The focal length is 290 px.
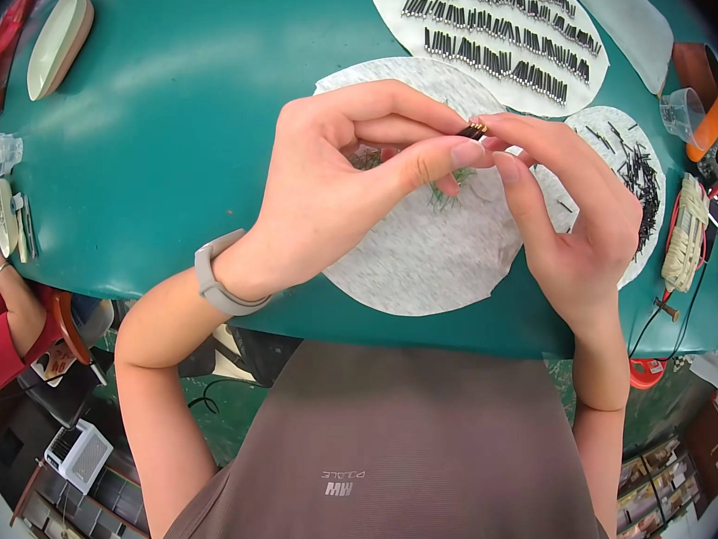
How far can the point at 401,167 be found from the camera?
0.123 meters

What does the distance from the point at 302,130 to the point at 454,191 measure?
0.091m

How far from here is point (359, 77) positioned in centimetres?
16.5

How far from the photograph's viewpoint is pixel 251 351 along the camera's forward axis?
1.488 ft

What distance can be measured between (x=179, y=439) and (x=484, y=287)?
29.1cm

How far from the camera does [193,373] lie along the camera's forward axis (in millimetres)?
501

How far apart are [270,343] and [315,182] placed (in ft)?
1.345

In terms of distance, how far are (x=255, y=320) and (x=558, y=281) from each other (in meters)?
0.313

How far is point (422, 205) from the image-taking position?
7.91 inches

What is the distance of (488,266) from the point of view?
8.41 inches

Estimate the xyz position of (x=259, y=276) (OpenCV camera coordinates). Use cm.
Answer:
(-5.4, 0.3, 14.9)

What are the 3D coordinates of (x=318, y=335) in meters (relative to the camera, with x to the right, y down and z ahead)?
(-0.047, 0.077, 0.325)

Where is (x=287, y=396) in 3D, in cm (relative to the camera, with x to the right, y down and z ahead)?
(-7.0, 12.3, 25.4)

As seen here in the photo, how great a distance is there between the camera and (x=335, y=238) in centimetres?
13.1

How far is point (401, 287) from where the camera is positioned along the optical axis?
0.228m

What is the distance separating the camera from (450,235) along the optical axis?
0.685ft
